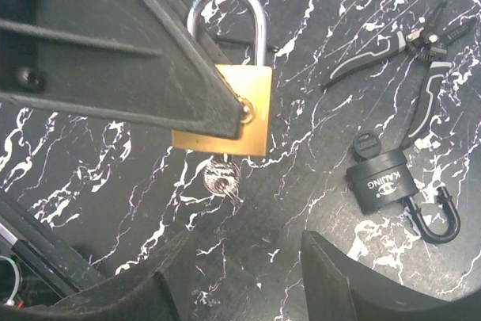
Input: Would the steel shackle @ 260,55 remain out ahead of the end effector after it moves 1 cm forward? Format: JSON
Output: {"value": true}
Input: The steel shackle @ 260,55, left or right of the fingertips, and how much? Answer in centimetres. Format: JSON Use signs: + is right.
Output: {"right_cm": 0.5}
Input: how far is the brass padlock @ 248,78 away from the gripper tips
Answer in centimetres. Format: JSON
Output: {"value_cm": 6.7}
